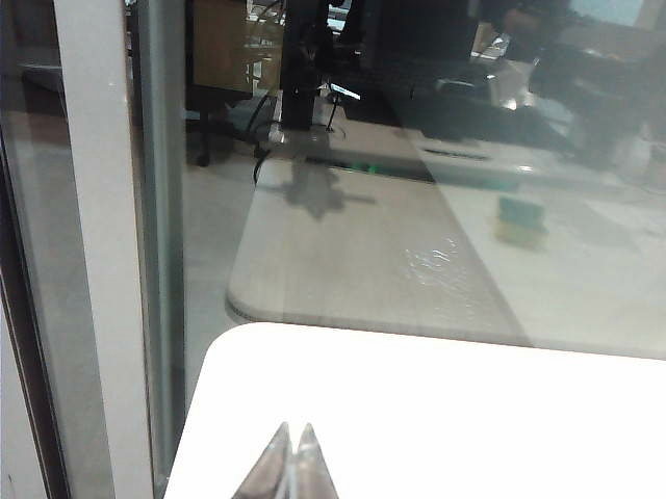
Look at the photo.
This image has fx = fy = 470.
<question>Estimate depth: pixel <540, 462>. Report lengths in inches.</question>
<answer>13.4 in</answer>
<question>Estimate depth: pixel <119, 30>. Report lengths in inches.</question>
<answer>10.1 in</answer>
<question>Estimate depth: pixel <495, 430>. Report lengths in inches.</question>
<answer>14.2 in</answer>
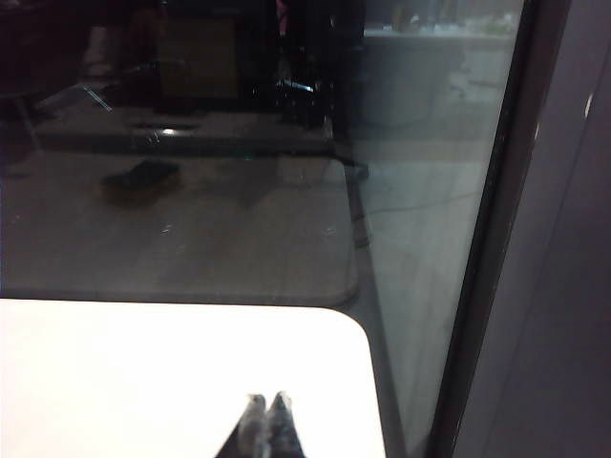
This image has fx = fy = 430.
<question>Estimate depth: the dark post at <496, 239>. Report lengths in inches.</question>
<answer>15.2 in</answer>
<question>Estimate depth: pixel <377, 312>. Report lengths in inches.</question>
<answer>19.5 in</answer>
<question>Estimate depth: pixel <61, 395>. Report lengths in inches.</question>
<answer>13.3 in</answer>
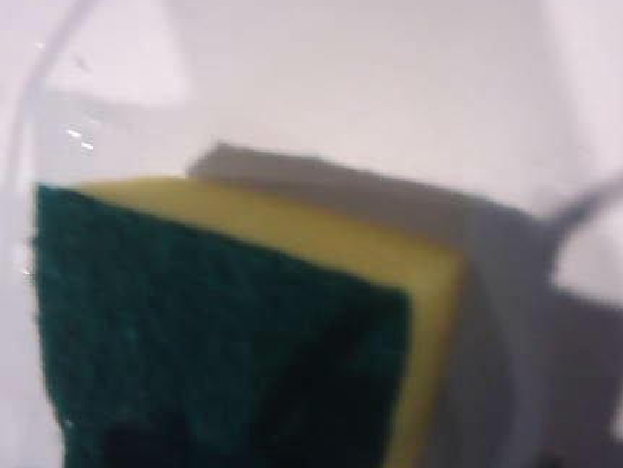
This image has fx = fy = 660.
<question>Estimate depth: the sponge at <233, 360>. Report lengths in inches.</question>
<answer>3.5 in</answer>
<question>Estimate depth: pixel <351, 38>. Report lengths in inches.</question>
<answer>4.2 in</answer>
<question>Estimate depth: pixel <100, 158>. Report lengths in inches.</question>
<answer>5.6 in</answer>
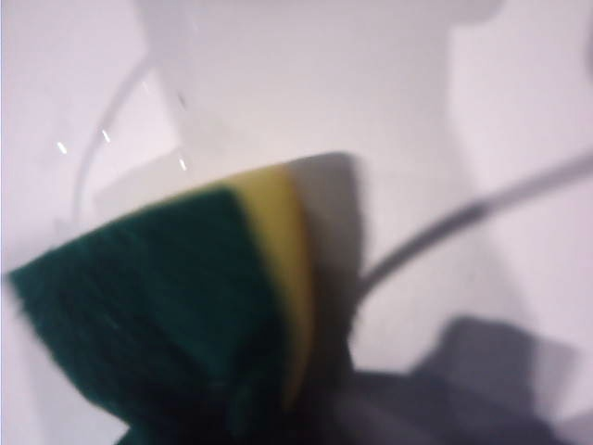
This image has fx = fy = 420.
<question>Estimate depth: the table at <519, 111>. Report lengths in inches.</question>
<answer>2.8 in</answer>
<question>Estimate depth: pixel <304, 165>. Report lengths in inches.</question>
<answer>3.5 in</answer>
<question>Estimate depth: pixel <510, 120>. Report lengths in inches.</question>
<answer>2.8 in</answer>
